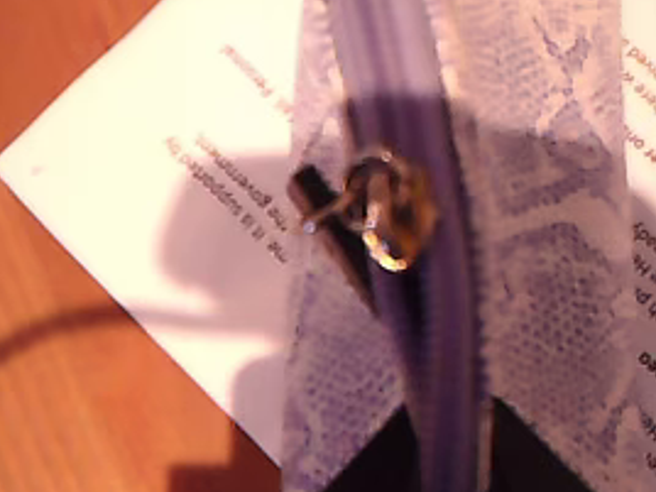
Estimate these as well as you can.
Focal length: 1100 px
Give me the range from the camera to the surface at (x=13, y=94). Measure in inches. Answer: Roughly 9.0 in.
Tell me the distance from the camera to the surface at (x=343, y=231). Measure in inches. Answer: Around 4.4 in.
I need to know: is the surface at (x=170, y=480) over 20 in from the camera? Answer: no
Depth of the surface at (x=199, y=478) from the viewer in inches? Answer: Close to 8.2 in.
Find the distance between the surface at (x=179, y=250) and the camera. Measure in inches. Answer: 8.5 in, roughly.
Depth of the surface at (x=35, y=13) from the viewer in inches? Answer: Close to 9.1 in.
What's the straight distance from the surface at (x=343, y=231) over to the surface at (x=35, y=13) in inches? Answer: 5.5 in
